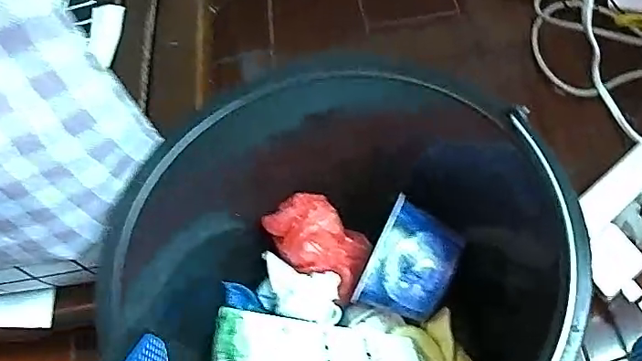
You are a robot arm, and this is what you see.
Query: Could you tell me the width of the blue paper cup? Answer in a sentence.
Result: To grasp the blue paper cup, the gripper must open about 5.4 cm.
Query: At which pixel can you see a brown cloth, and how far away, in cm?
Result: I can't see the brown cloth here.
Query: Where in the image can you see the black round bin?
Result: (559,274)
